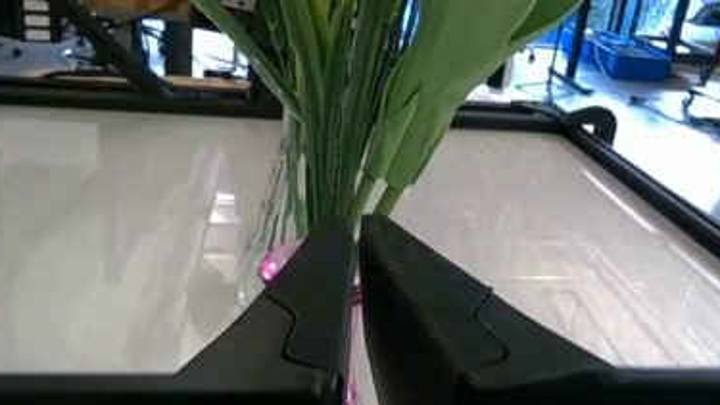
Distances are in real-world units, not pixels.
the spot at (x=260, y=356) / the spot at (x=425, y=227) distance - 48cm.
sensor-to-spot at (x=93, y=292) distance - 41cm.
the spot at (x=425, y=227) behind the spot at (x=432, y=381) (depth) - 47cm.
3D dist the spot at (x=471, y=296) to the spot at (x=164, y=269) - 40cm.
estimated depth of the spot at (x=471, y=296) - 8cm.
the spot at (x=260, y=356) depth estimate - 6cm.
the spot at (x=571, y=83) depth from viewpoint - 478cm.
measured depth of the spot at (x=164, y=269) - 44cm.
